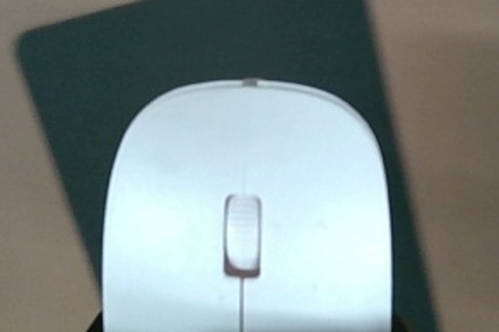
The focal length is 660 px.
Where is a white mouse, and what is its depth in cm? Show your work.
Pixel: (246, 274)
Endpoints: (103, 299), (390, 299)
Apparent span = 390 - 103 = 287 px
True span: about 5.5 cm
Depth = focal length * true span / apparent span = 660 * 5.5 / 287 = 12.6 cm
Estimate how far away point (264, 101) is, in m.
0.124
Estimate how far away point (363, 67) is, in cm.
27.3
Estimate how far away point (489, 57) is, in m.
0.262
